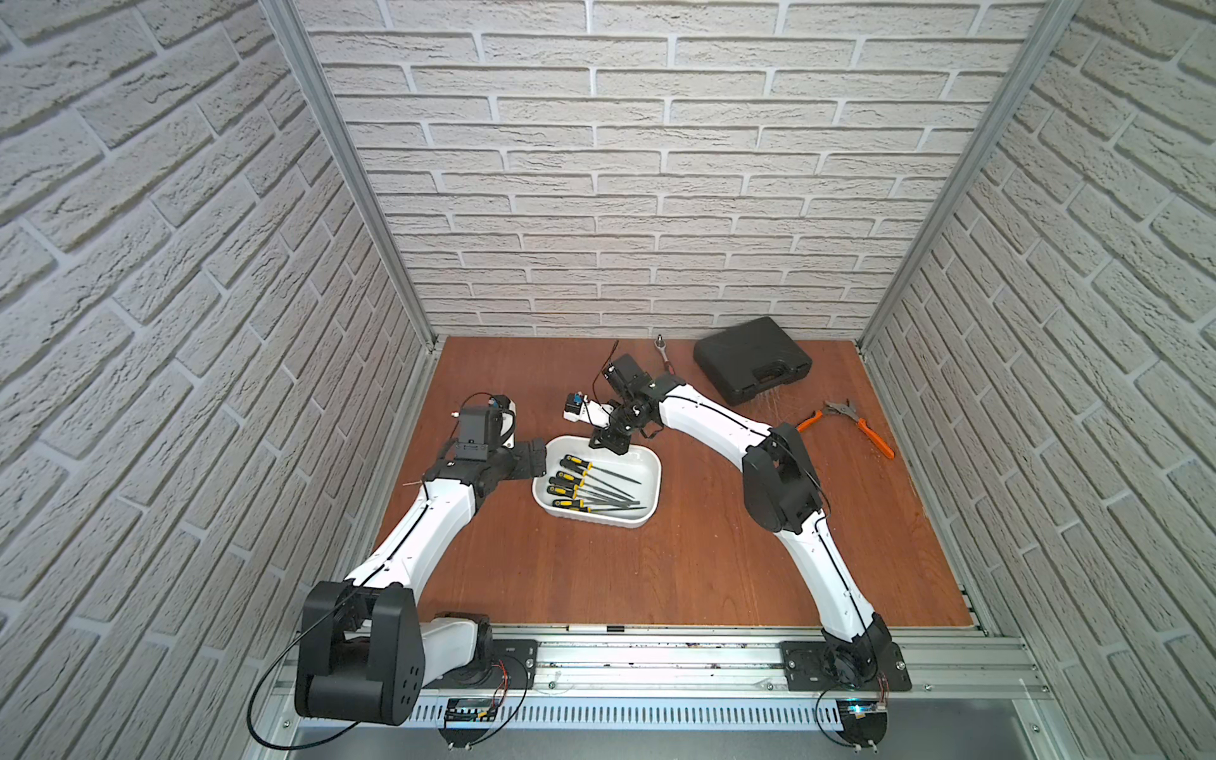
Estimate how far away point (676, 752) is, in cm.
68.4
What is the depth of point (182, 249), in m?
0.558
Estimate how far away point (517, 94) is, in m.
0.812
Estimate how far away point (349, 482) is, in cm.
92.9
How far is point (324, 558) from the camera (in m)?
0.851
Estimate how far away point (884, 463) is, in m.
1.004
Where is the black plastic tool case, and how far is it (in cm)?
(743, 362), 113.9 cm
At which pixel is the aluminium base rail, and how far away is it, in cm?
(662, 683), 75.2 cm
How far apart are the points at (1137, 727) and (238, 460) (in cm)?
127.7
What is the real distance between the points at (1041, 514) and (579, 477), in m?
0.795
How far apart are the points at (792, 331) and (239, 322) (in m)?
1.168
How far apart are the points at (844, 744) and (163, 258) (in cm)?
112.9
